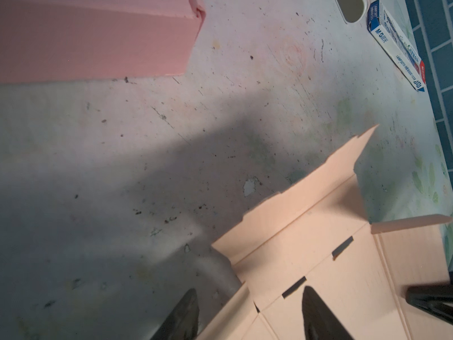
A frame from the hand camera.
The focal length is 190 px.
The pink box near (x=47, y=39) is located 13.3 centimetres from the end effector's fingertips.
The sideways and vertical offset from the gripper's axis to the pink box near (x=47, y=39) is 7.9 centimetres left and 10.2 centimetres up.
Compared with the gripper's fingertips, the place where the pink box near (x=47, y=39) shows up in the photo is higher.
